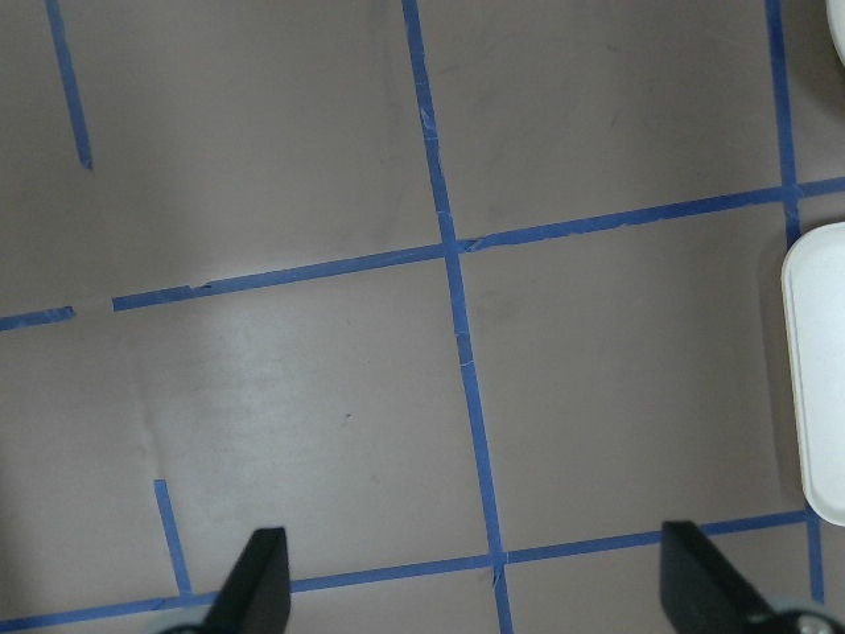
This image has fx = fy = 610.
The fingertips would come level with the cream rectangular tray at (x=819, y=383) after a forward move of 28.0 centimeters.
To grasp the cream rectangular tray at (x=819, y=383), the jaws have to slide right.
